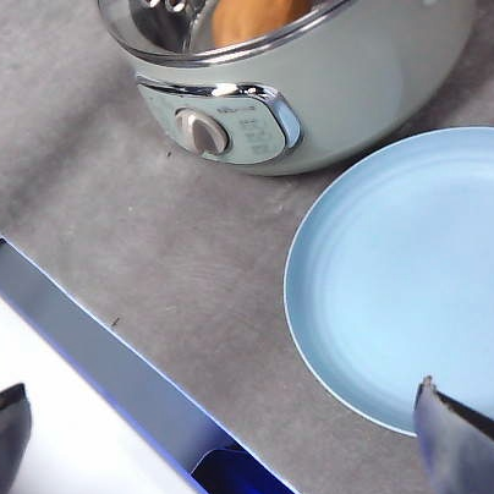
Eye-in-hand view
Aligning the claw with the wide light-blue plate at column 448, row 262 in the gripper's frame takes 14.1 centimetres right and 3.6 centimetres down.
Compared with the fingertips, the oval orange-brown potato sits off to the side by 1.2 centimetres right.
